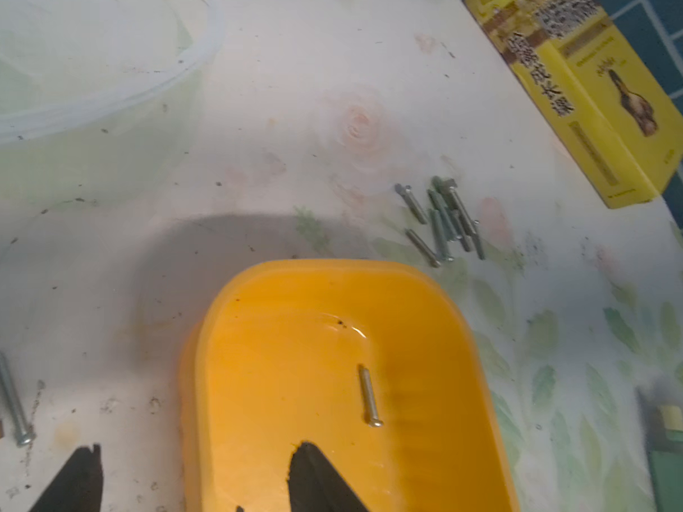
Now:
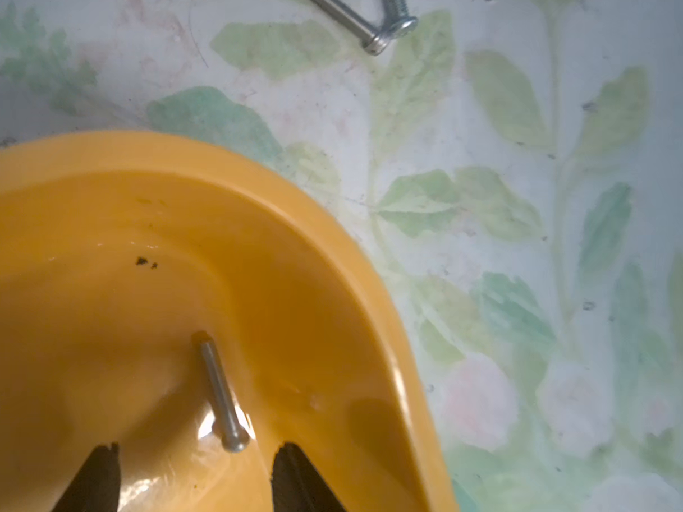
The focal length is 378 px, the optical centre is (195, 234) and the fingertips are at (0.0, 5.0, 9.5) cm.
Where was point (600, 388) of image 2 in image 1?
[549, 480]
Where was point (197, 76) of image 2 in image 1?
[366, 254]
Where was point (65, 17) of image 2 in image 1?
[321, 216]
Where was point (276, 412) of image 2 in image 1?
[393, 416]
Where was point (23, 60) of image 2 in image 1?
[304, 227]
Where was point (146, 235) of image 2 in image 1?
[345, 311]
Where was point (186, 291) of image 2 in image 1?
[356, 344]
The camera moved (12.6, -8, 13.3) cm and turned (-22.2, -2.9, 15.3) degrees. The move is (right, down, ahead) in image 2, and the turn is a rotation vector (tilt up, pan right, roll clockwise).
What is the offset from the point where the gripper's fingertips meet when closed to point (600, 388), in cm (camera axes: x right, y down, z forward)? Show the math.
Same point in image 1: (549, 480)
Lens distortion: small, but non-square pixels can throw off triangulation
Estimated depth ~ 16.1 cm
Right of the camera ~ 17.4 cm
Down from the camera ~ 6.1 cm
From the fingertips = (right, down, depth) - fingertips = (17.4, 6.1, 16.1) - (0.0, 5.0, 9.5) = (17.4, 1.1, 6.6) cm
Between the fingers? no
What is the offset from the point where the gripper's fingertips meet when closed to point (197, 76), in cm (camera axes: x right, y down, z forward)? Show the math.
Same point in image 1: (366, 254)
Lens distortion: small
Corrected for the turn = (366, 254) rotated by (22.2, 2.9, -15.3) degrees = (383, 47)
Shift in x = 383 - 197 = 186 px
Pixels from centre = 383 - 195 = 188 px
Depth = (focal length * move right - pixels from centre * move ahead) / shift = (378 * 12.6 - 188 * 13.3) / 186 = (4762.8 - 2500.4) / 186 = 2262.4 / 186 = 12.2 cm
Right of the camera ~ 0.1 cm
Down from the camera ~ -4.8 cm
From the fingertips = (right, down, depth) - fingertips = (0.1, -4.8, 12.2) - (0.0, 5.0, 9.5) = (0.1, -9.8, 2.7) cm
Between the fingers? no
